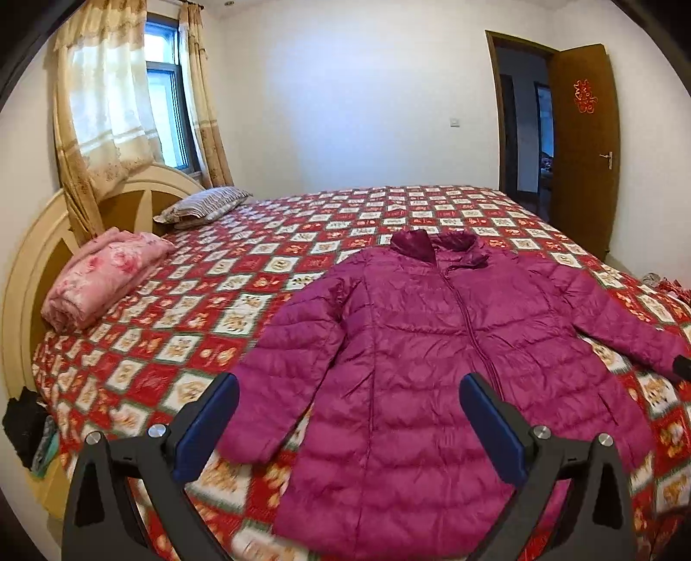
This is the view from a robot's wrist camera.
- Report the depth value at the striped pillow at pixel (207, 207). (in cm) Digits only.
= 131
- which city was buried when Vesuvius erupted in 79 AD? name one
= Pompeii
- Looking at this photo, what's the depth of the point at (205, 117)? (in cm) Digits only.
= 148
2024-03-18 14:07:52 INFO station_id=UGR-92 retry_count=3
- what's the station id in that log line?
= UGR-92
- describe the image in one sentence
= A bedroom seen from a gripper camera, with a magenta puffer jacket spread out on a bed with a red and cream checked cover, a curtained window on the left and an open brown door on the right.
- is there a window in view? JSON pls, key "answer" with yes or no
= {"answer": "yes"}
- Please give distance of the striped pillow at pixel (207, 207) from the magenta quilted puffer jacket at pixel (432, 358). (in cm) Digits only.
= 147
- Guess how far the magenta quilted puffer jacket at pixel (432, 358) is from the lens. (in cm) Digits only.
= 33
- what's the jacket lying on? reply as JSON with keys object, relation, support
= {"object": "jacket", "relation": "on", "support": "bed"}
